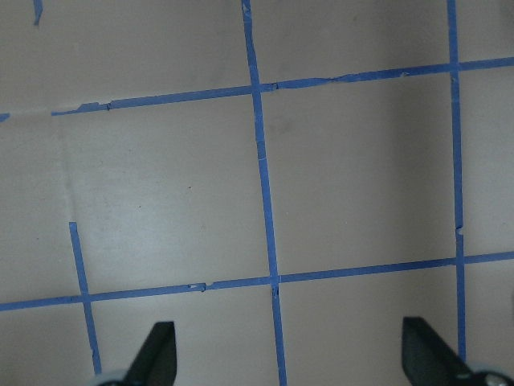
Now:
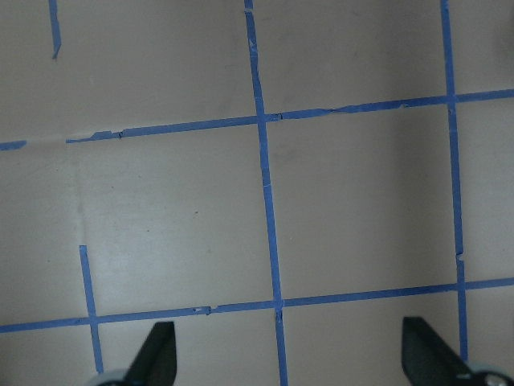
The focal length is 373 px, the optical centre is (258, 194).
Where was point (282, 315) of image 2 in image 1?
[278, 291]
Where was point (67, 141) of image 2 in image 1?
[52, 113]
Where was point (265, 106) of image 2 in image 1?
[260, 75]
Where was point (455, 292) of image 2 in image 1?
[454, 266]
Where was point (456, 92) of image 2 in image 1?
[459, 60]
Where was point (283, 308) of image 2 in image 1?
[280, 284]
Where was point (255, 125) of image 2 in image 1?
[250, 96]
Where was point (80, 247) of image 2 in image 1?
[70, 224]
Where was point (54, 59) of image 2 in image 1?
[36, 25]
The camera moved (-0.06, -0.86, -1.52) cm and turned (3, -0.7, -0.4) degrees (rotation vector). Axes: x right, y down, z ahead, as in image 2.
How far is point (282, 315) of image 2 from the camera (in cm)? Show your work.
Same point in image 1: (278, 291)
Lens distortion: small
Without the rotation = (278, 291) rotated by (-3, 0.7, 0.4) degrees = (282, 312)
Shift in y = 312 − 315 = -3 px, too small to triangulate
Depth by eye ≈ 49.9 cm
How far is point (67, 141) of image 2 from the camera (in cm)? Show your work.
Same point in image 1: (52, 113)
Lens distortion: small
Without the rotation = (52, 113) rotated by (-3, 0.7, 0.4) degrees = (60, 132)
Shift in y = 132 − 141 = -9 px, too small to triangulate
Depth by eye ≈ 47.6 cm
